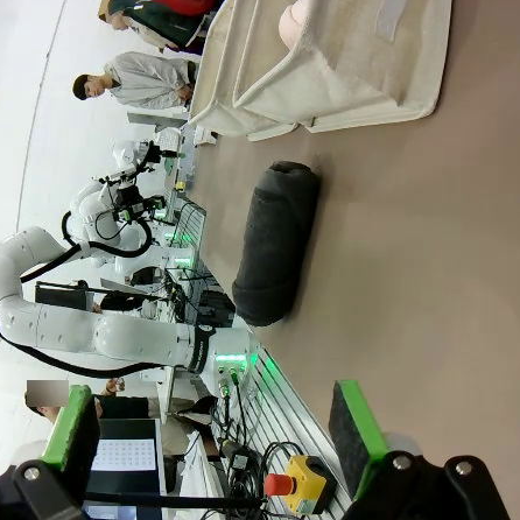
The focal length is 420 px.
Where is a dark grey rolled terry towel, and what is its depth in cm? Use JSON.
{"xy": [275, 241], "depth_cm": 50.6}
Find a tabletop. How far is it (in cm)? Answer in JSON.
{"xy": [451, 290], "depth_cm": 27.7}
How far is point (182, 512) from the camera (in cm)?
111.6
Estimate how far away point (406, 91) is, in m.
0.313
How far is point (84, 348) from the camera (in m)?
0.983
